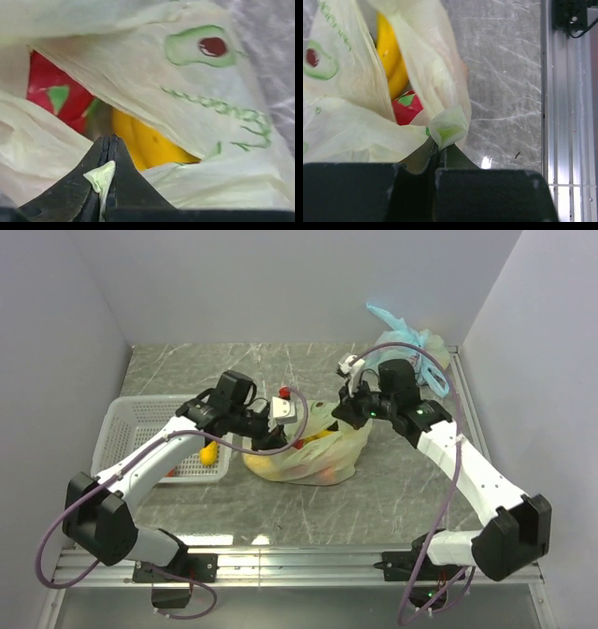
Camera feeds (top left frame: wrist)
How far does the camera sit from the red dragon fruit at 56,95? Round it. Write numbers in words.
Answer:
twenty-eight centimetres
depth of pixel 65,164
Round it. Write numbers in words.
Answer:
twenty-three centimetres
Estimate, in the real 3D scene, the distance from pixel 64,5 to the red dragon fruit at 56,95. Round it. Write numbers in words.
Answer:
seven centimetres
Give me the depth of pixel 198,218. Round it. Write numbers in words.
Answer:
three centimetres
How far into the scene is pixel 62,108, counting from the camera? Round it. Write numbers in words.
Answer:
twenty-eight centimetres
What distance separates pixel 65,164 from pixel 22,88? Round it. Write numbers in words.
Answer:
eight centimetres
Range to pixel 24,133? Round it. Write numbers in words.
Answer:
twenty-two centimetres
